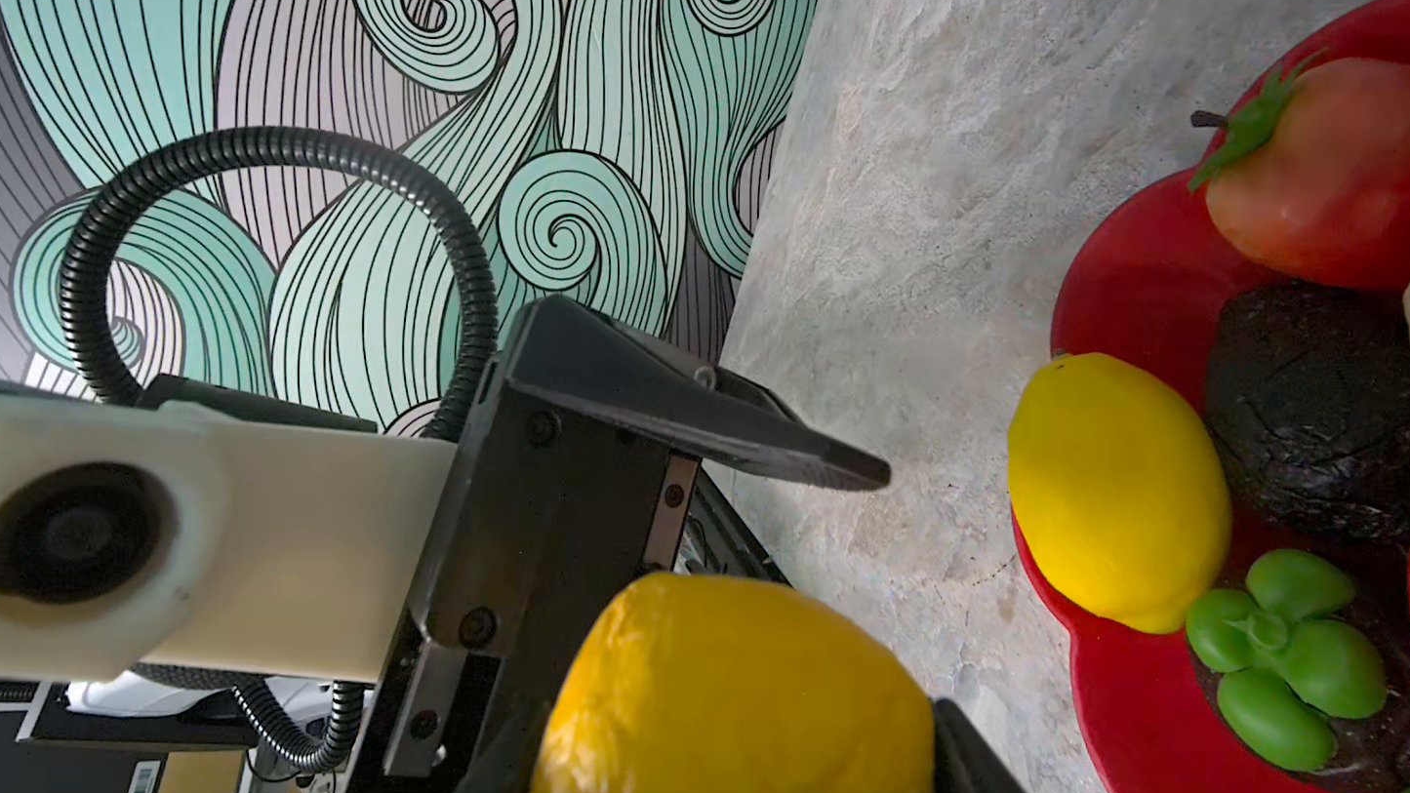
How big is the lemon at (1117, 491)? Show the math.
Real span ≈ 7.4 cm
Edges: (1070, 600), (1165, 384)
Span in the image = √((1165 − 1070)² + (600 − 384)²) = 236 px
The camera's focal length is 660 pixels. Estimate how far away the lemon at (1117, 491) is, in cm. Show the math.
Distance from the camera = focal length × real span ÷ span in the image = 660 × 7.4 ÷ 236 = 20.7 cm
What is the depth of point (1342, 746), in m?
0.17
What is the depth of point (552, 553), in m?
0.15
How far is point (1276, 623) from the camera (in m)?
0.18
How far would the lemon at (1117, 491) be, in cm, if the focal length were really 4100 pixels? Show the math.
Distance from the camera = focal length × real span ÷ span in the image = 4100 × 7.4 ÷ 236 = 128.6 cm
